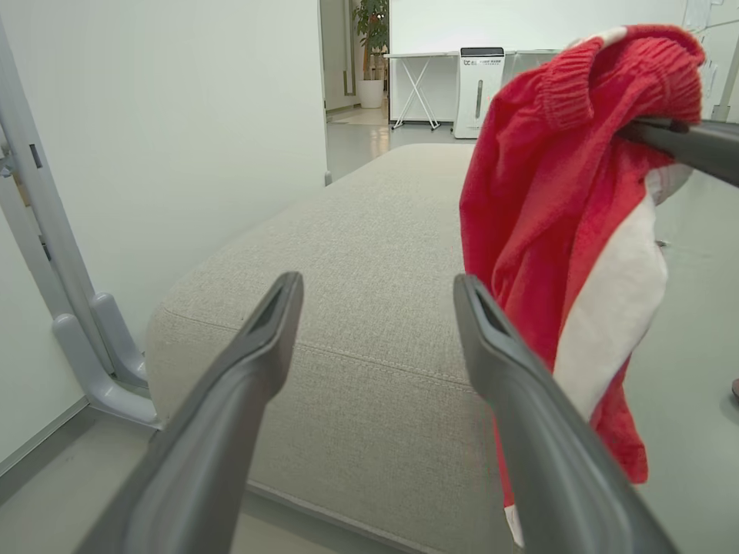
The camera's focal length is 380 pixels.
Distance of the surface at <383, 298> from the lens (cm)? Digits only. Answer: 40.0
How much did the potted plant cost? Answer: Can't tell from a photo.
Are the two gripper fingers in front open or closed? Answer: They are open, with a gap between them.
depth of the seat at <350, 255>
(in cm) Digits only. Answer: 47.5
dist the seat at <350, 255> to the surface at <170, 110> (cm)? Digits only. Answer: 52.1
In this picture, how far from the camera is the surface at <638, 179> (cm)? Digits only. Answer: 15.8
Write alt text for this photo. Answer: A gripper's view of a large upholstered seat in a bright room, with another gripper holding up a piece of clothing.
